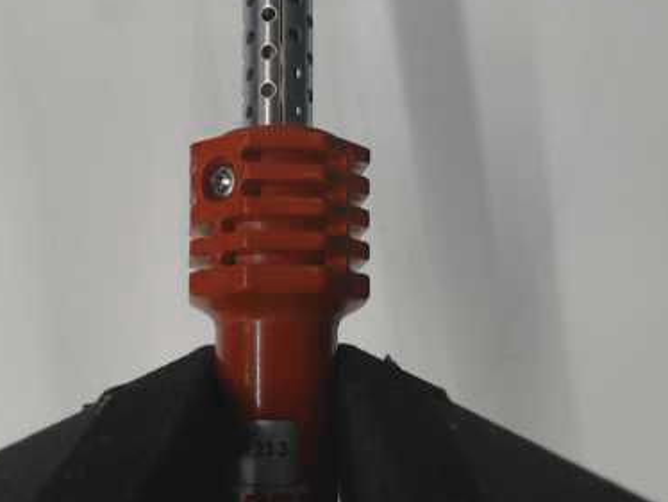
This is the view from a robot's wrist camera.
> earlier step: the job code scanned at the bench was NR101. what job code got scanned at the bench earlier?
the job code scanned was NR101.
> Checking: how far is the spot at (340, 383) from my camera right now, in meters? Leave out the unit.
0.14
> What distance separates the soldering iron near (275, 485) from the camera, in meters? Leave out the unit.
0.14
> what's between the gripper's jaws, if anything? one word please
tool
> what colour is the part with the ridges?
the ridged part is orange-red.
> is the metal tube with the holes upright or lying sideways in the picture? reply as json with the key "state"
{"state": "upright"}
